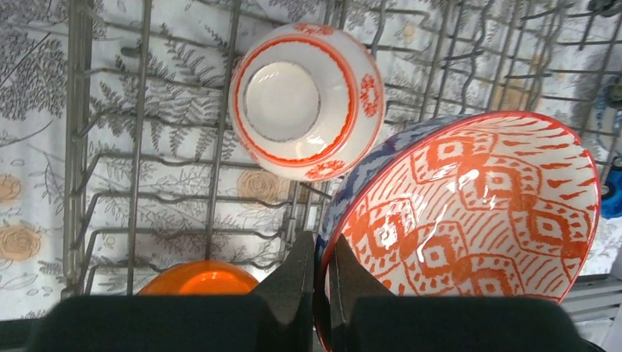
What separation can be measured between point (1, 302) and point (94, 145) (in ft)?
0.43

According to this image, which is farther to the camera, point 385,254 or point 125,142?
point 125,142

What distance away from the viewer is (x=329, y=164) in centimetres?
24.6

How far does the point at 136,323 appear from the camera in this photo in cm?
3.3

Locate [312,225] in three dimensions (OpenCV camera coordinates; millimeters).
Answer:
(2, 47, 351)

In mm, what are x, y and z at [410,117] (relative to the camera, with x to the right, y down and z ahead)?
(98, -57, 361)

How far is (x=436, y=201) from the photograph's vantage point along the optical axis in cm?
17.3

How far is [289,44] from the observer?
230 millimetres

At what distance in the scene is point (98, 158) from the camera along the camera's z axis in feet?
0.89

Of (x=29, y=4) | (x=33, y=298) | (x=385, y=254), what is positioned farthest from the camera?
(x=33, y=298)

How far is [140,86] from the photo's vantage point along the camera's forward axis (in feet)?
0.87

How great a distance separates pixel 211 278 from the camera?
0.25m

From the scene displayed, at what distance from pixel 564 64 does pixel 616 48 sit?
0.10m

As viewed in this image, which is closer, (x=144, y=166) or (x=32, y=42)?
(x=32, y=42)

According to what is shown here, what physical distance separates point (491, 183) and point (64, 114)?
266mm

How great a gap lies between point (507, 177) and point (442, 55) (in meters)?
0.23

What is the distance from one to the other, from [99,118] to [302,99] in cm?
14.9

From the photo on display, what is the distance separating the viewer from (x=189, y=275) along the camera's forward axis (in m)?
0.25

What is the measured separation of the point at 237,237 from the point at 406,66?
0.22 metres

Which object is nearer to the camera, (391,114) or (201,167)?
(201,167)

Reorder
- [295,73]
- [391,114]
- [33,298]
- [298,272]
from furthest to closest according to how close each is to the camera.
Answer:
[391,114] > [33,298] > [295,73] > [298,272]

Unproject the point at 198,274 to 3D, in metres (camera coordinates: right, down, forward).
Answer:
(-0.075, 0.066, 0.250)

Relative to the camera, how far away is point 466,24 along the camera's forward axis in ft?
1.17
